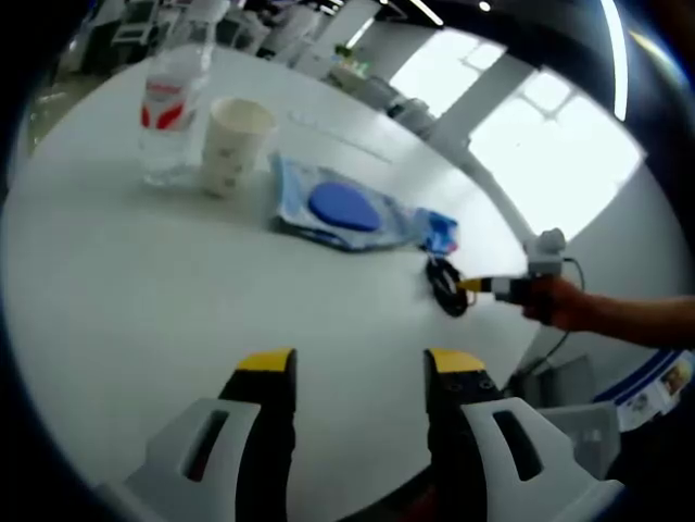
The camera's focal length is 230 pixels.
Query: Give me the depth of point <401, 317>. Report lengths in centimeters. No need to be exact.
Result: 25
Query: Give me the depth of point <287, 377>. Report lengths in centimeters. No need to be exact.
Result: 8
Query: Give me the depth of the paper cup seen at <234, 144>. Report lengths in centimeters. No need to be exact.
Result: 15
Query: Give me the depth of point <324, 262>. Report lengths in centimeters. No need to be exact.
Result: 23
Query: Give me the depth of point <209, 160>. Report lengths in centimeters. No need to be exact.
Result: 16
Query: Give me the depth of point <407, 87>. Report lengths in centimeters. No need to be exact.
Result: 316
